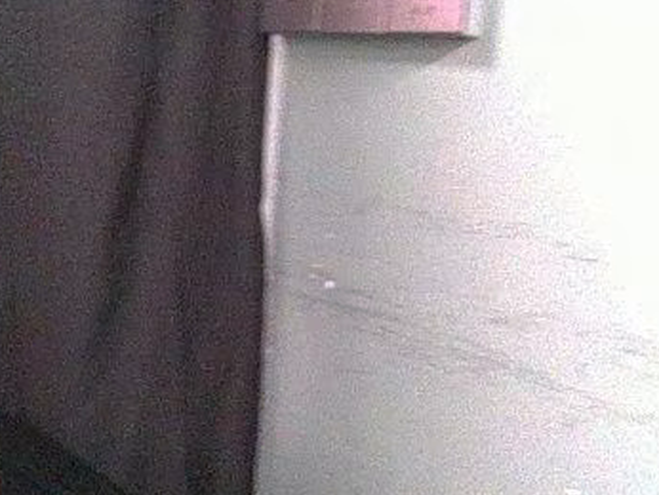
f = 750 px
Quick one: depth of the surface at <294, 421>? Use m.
around 0.980 meters
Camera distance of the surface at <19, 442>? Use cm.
around 80.5 centimeters
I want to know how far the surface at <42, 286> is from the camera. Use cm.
around 85.3 centimeters
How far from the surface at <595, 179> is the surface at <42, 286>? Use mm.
around 605 millimeters
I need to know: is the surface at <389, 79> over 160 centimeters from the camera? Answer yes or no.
no
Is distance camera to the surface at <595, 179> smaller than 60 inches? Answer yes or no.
yes
